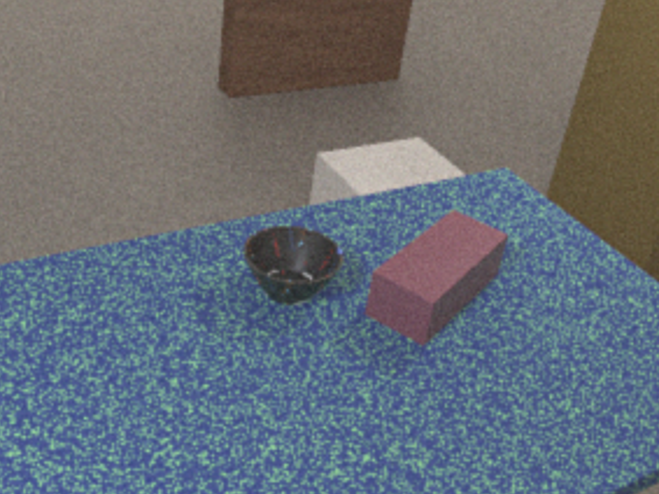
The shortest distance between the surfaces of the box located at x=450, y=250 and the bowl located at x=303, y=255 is 41 millimetres.
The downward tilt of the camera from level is 34 deg.
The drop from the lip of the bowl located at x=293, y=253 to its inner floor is 50 millimetres.
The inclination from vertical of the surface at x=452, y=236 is 90 deg.
